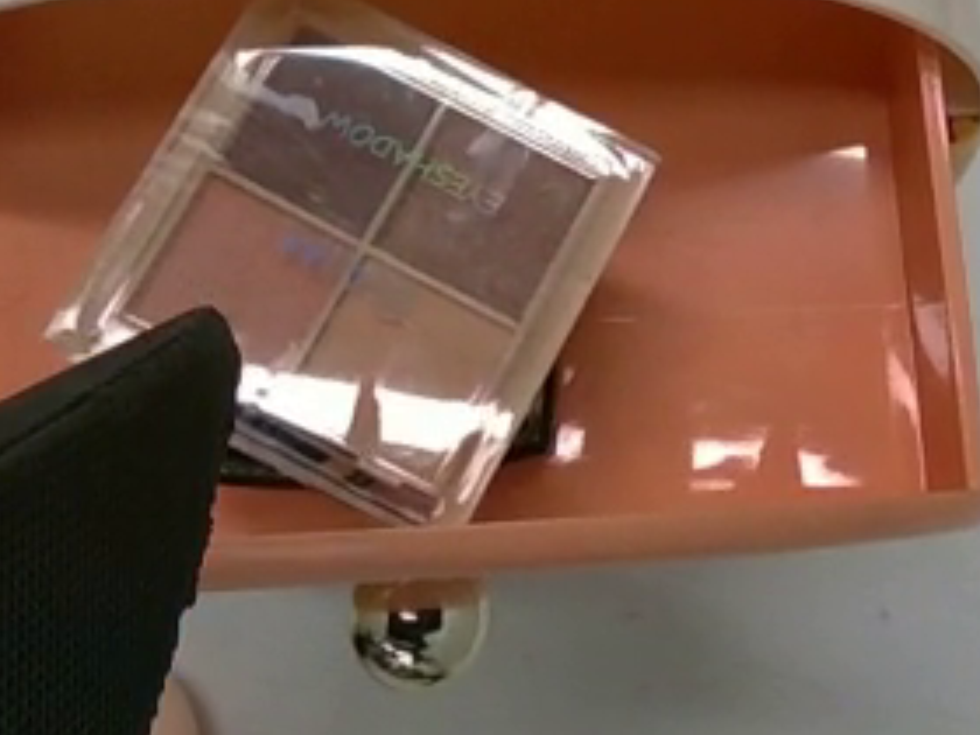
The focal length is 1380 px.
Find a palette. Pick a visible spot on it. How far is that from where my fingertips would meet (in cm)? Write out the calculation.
Where the fingertips would meet: at (639, 348), depth ≈ 14.9 cm
Palette: at (376, 253), depth ≈ 20.6 cm
Ahead = object depth − fingertip depth = 20.6 − 14.9 = 5.7 cm
Right of the fingertips ≈ -4.2 cm
Down from the fingertips ≈ -0.8 cm
Straight-line distance = √(ahead² + right² + down²) = √(5.7² + (-4.2)² + (-0.8)²) = 7.1 cm
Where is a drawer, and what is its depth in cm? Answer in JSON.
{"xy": [803, 386], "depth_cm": 25.7}
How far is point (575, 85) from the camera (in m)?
0.27
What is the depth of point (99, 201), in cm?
25.7
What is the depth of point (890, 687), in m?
0.41
